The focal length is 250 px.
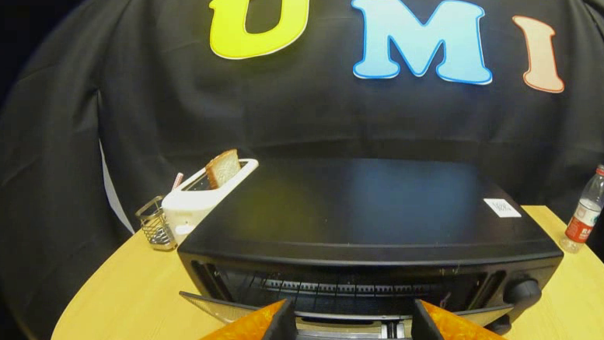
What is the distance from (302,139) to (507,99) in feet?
1.84

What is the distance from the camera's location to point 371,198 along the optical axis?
0.24 m

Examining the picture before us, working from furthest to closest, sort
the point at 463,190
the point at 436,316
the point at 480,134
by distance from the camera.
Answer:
the point at 480,134, the point at 463,190, the point at 436,316

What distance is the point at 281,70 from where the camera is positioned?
574 millimetres

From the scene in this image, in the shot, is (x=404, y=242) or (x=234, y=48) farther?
(x=234, y=48)

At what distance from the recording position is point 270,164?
1.232 feet

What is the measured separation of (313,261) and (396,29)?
0.61 metres

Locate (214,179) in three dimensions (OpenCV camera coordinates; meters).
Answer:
(-0.151, 0.014, 0.410)

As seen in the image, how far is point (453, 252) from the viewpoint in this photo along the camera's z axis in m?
0.14

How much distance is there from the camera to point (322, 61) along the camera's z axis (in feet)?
1.81

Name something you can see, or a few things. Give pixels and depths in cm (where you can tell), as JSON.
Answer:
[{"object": "small white sticker", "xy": [501, 208], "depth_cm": 18.3}, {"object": "plastic water bottle", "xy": [584, 211]}, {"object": "black cloth wall", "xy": [166, 105], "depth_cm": 65.1}, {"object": "small wire holder", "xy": [155, 223]}, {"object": "white toaster", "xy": [201, 198], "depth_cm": 33.5}, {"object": "round knob", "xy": [522, 290], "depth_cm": 11.3}]

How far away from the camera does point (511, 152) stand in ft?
1.67

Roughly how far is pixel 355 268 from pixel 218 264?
108 mm

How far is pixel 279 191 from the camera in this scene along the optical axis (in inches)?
10.97

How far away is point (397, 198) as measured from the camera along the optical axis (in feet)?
0.75

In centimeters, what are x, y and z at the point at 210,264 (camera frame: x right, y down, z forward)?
(-8.0, 8.4, 18.4)

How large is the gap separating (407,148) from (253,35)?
523 millimetres

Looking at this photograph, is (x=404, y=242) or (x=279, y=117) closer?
(x=404, y=242)
